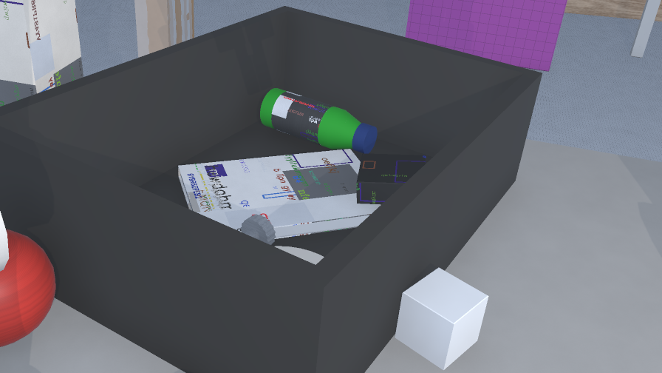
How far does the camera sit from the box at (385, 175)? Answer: about 615 millimetres
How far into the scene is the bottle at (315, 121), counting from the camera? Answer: about 703 millimetres
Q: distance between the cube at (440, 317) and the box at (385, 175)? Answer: about 188 millimetres
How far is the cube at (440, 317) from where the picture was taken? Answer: about 455 millimetres
